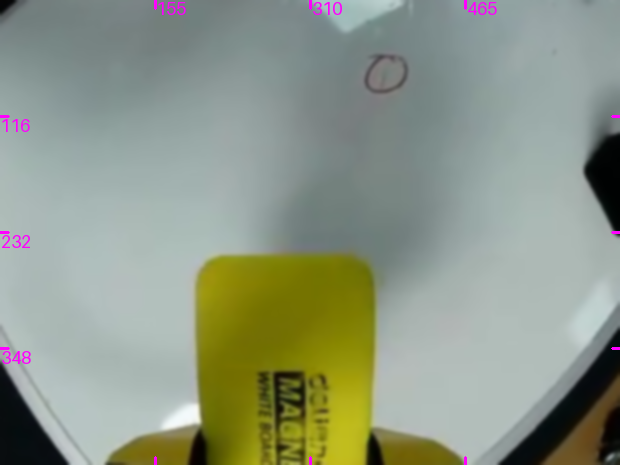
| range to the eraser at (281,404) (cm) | 8.5 |
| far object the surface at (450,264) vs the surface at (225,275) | surface at (450,264) |
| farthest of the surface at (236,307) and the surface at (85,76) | surface at (85,76) |
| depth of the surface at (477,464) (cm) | 21.8 |
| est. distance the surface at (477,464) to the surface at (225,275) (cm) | 24.7 |
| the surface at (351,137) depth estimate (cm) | 24.1 |
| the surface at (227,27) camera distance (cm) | 24.8 |
